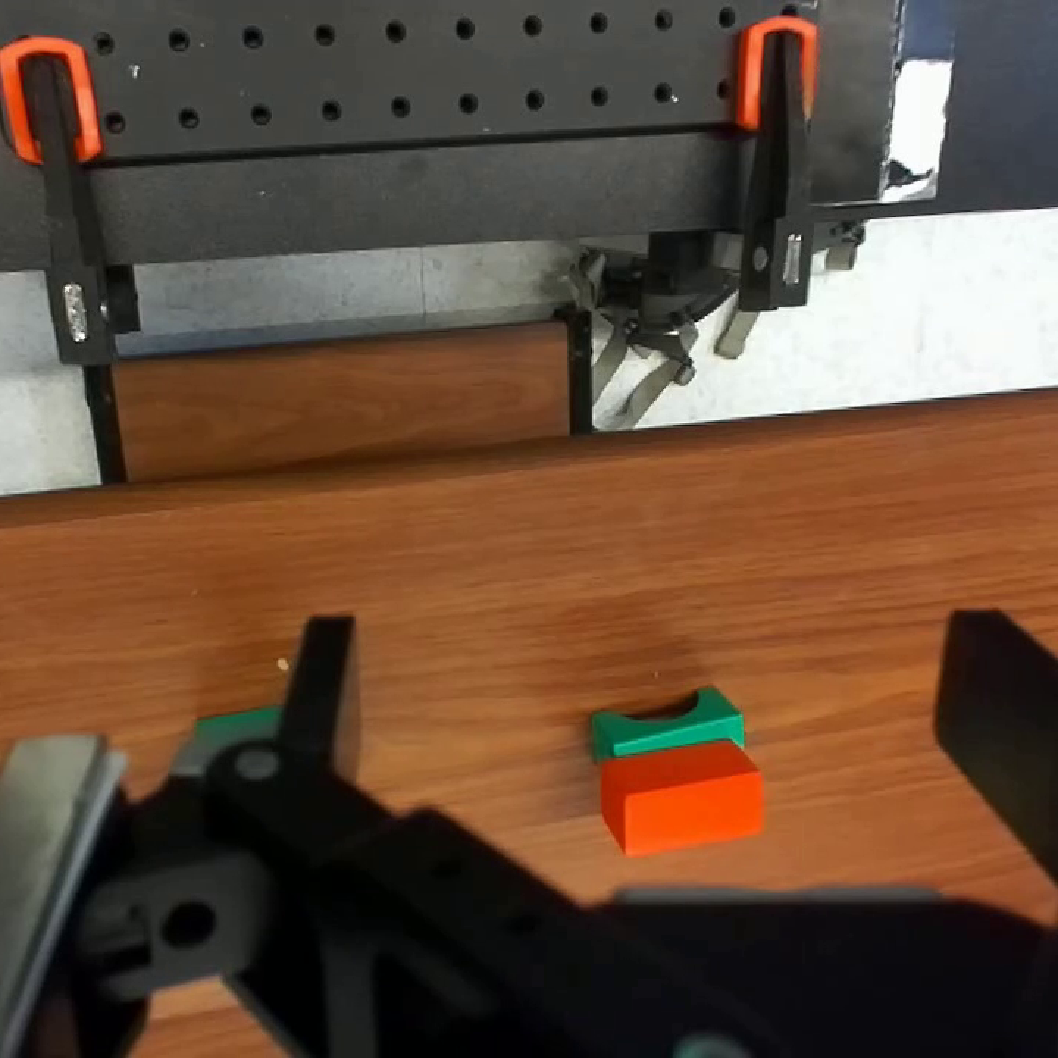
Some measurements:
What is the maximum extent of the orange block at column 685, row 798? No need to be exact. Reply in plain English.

Maybe 7cm.

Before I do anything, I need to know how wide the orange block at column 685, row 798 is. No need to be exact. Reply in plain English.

Around 4cm, I'd say.

